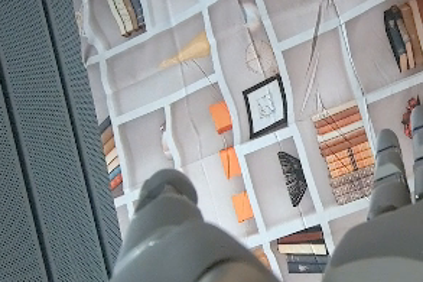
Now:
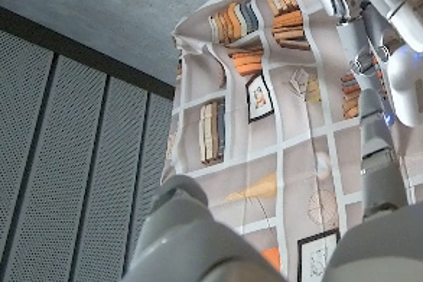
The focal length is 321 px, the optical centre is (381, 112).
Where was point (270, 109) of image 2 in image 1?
out of view
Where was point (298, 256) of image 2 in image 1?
[245, 104]
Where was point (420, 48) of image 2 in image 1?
out of view
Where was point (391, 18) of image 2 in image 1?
out of view
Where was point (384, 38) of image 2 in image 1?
out of view
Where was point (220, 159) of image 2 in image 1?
[142, 29]
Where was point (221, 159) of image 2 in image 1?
[144, 29]
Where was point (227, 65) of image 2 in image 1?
out of view
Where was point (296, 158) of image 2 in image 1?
[223, 13]
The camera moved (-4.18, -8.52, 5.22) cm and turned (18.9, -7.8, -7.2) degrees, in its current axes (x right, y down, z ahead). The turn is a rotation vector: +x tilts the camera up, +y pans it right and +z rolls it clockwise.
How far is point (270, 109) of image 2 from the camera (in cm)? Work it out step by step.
In image 1: out of view, so can't triangulate
Estimated depth: about 81.3 cm
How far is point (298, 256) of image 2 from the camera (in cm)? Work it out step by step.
In image 1: (245, 104)
Lens distortion: small, but non-square pixels can throw off triangulation
Estimated depth: about 67.8 cm
